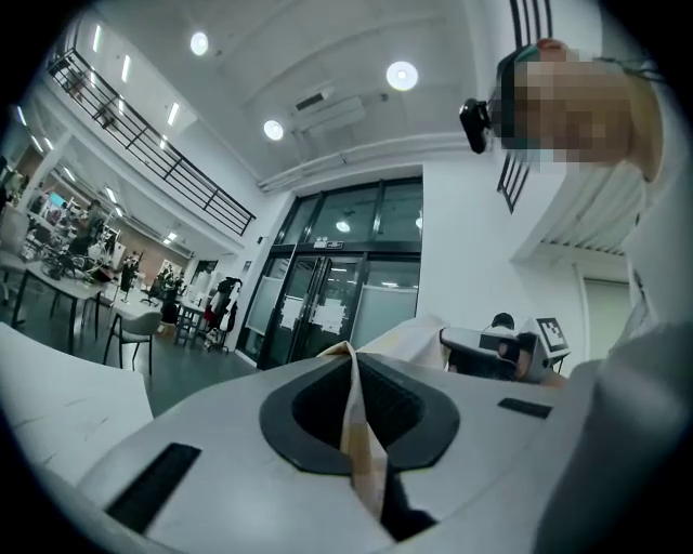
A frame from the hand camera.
**Question:** Could you figure out which of point x=386, y=254 and point x=245, y=150 is farther away?
**Answer:** point x=245, y=150

**Question:** depth of point x=430, y=271
**Answer:** around 222 cm

**Question:** distance from camera to point x=213, y=185?
**Answer:** around 346 cm

**Question:** I'd like the distance from the camera to point x=286, y=183.
**Answer:** around 449 cm

**Question:** I want to know how far point x=271, y=261 is from the camera.
**Answer:** around 417 cm

**Question:** From the camera, how far is point x=378, y=277?
**Answer:** around 279 cm

**Question:** dist point x=271, y=261 to point x=245, y=150?
**Answer:** around 374 cm

